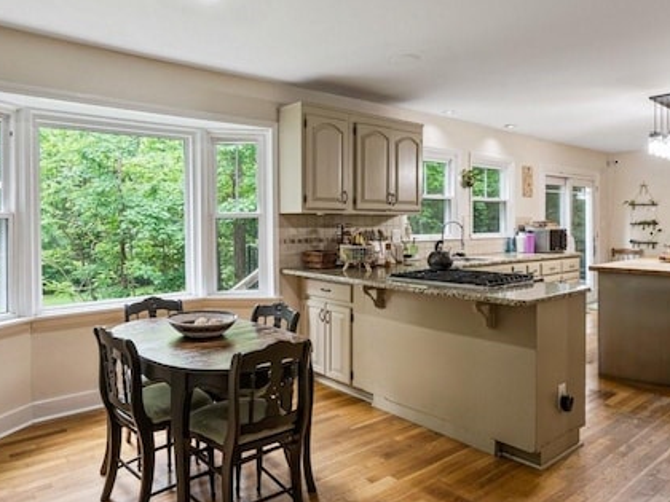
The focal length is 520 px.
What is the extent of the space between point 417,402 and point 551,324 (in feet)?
3.22

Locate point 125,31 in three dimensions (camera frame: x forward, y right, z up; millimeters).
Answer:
(3007, -1244, 1302)

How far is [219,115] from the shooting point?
3878 millimetres

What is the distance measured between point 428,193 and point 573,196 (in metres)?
3.50

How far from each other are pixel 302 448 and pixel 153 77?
2.64 metres

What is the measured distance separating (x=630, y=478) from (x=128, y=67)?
3.76 meters

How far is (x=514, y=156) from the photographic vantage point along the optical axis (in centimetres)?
677

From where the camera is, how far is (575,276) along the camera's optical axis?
6672mm

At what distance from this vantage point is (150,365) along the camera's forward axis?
2082 mm

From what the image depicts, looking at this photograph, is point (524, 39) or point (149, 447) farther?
point (524, 39)

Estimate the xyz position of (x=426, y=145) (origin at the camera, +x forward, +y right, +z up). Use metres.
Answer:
(5.59, 0.94, 1.09)

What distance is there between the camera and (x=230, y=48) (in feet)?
11.1

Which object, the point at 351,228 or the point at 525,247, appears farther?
the point at 525,247

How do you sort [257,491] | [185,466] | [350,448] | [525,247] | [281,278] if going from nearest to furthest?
1. [185,466]
2. [257,491]
3. [350,448]
4. [281,278]
5. [525,247]

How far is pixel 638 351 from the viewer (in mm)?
4426

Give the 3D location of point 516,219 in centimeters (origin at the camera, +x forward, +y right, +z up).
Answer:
(676, 222, 39)

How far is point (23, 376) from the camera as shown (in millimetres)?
3112

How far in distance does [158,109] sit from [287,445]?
2.47 m

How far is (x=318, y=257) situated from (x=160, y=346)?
2.24 m

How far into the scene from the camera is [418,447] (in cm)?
304

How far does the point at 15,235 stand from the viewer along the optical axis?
3156 mm

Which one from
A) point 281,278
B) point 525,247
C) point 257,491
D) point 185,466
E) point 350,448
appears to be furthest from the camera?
point 525,247
